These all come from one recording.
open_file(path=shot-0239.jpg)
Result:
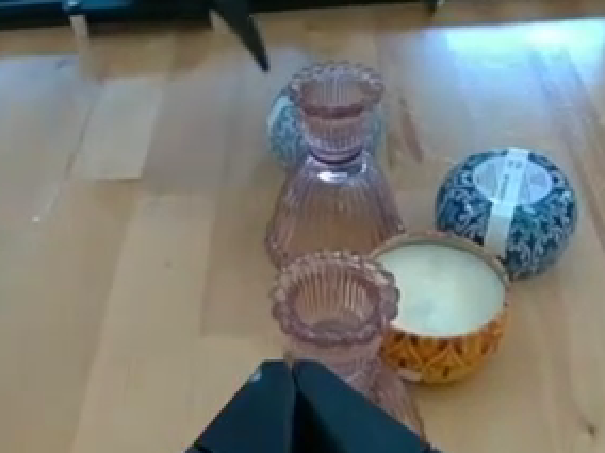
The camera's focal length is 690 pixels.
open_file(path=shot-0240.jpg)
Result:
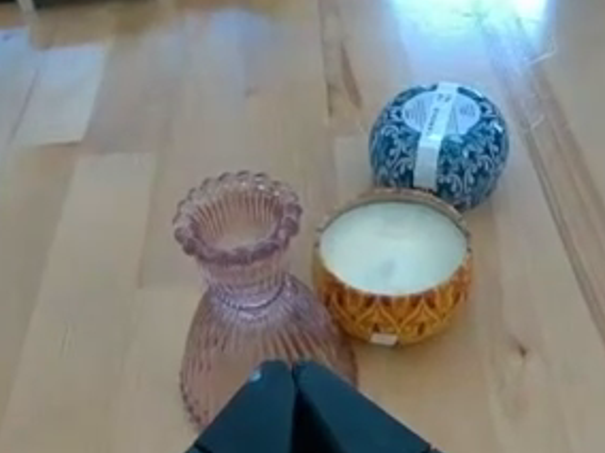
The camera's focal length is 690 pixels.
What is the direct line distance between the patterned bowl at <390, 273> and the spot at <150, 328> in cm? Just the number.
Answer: 10.6
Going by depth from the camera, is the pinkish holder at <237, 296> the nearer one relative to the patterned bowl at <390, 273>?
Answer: yes
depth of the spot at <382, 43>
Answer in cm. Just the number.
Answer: 43.7
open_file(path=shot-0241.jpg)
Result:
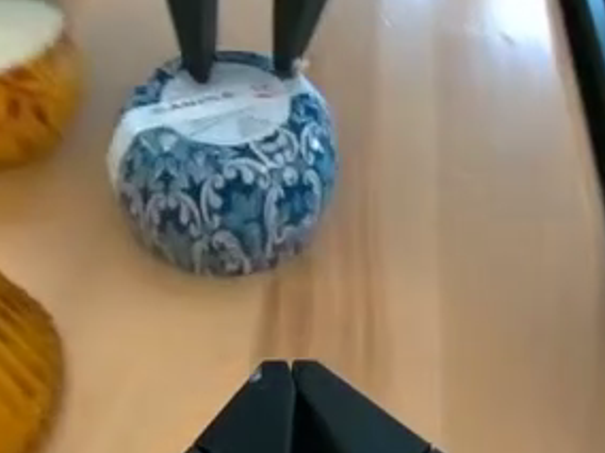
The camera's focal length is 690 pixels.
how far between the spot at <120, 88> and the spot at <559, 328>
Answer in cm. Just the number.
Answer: 16.0
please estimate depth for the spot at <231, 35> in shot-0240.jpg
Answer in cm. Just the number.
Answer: 45.9
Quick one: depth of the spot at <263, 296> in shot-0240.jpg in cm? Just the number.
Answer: 22.3
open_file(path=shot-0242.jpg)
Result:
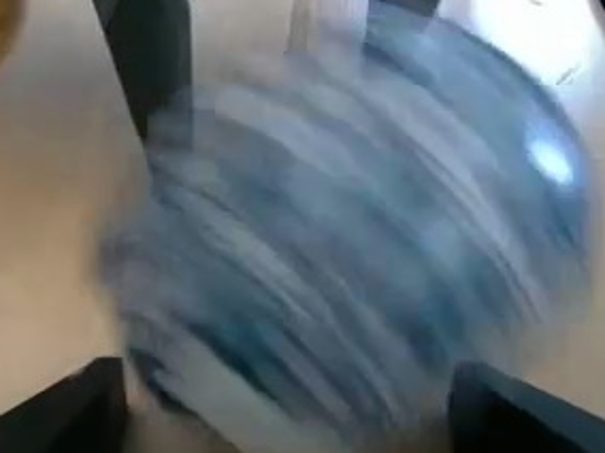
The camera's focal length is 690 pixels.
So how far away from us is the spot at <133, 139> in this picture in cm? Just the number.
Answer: 15.6
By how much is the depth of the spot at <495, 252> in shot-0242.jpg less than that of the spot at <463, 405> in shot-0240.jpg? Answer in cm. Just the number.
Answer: 16.9
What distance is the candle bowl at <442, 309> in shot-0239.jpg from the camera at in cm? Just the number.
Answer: 27.9
